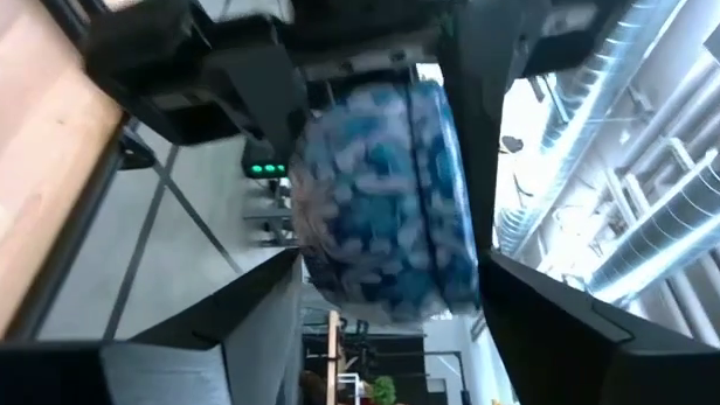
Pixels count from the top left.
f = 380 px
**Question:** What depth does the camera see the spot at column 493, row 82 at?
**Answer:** The depth is 11.3cm.

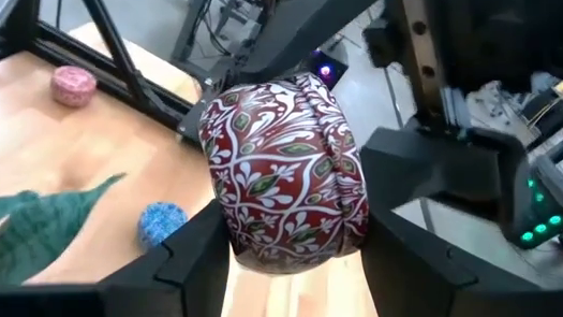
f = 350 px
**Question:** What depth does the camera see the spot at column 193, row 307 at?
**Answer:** The depth is 6.5cm.

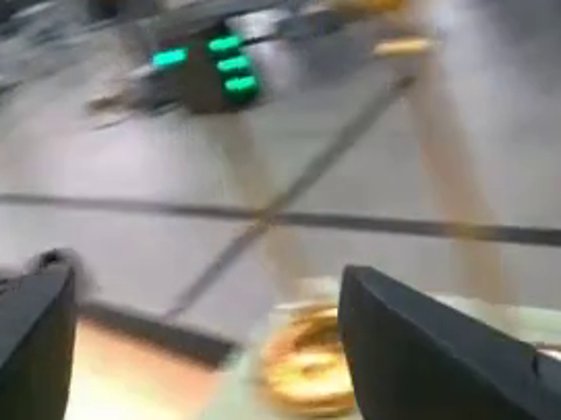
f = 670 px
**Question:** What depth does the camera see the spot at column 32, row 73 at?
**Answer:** The depth is 570.2cm.

